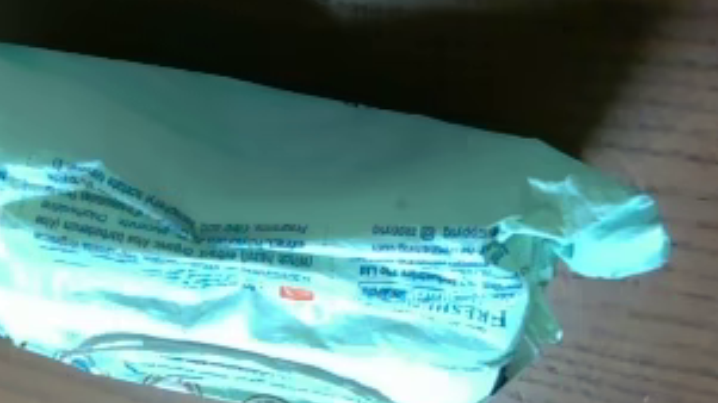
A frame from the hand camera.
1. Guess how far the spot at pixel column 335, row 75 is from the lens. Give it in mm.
About 130 millimetres.
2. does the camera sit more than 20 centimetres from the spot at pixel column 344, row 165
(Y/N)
N
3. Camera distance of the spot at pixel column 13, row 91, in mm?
That's 108 millimetres.
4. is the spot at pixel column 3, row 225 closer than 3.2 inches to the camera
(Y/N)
N
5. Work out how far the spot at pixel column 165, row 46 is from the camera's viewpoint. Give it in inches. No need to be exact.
Depth: 5 inches.
